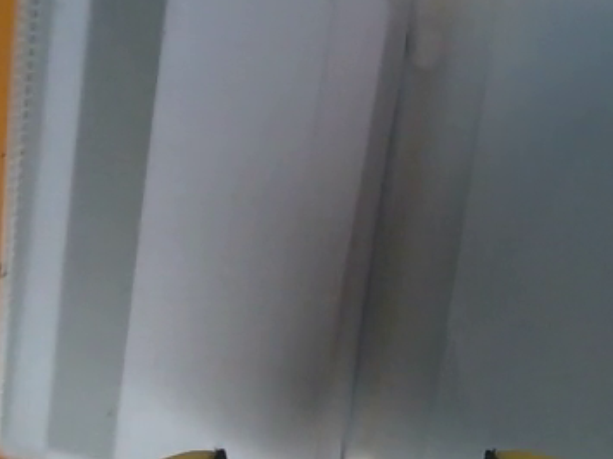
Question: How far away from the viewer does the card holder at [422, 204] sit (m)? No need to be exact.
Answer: The card holder at [422, 204] sits about 0.10 meters away.

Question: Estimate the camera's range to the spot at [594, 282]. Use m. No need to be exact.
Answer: About 0.10 meters from the camera.

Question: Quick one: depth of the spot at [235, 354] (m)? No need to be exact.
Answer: Around 0.11 meters.

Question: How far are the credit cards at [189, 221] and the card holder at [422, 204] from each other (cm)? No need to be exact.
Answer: Estimated: 4 centimeters.

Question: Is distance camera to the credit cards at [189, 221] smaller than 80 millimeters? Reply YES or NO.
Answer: NO

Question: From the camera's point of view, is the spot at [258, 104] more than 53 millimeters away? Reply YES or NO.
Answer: YES

